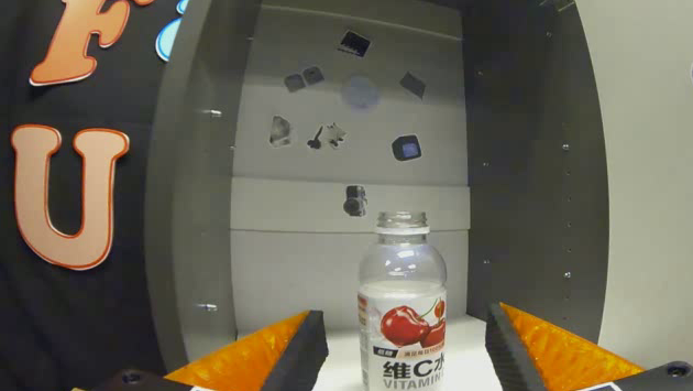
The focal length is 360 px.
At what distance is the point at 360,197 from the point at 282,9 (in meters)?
0.345

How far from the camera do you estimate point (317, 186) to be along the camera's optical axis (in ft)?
1.524

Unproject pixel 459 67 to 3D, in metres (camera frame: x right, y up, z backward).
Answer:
(0.185, 0.240, -0.528)

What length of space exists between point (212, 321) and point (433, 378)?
177 millimetres

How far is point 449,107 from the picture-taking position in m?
0.522

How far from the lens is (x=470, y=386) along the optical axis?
279 millimetres

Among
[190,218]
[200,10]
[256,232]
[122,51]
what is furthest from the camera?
[122,51]

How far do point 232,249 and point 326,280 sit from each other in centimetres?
13.1

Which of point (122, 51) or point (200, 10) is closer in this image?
point (200, 10)

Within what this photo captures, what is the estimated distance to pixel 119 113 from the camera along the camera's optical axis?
56.2cm

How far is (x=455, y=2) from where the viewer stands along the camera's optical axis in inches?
19.63

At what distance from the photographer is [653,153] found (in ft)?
0.692

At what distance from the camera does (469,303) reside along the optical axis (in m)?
0.503

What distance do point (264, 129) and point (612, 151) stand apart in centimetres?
41.7

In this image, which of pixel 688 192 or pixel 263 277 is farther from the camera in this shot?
pixel 263 277

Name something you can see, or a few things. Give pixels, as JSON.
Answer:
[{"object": "upright vitamin-water bottle", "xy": [404, 317]}]

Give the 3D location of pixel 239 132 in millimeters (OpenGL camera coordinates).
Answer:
(-147, 91, -453)

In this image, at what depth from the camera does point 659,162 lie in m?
0.206
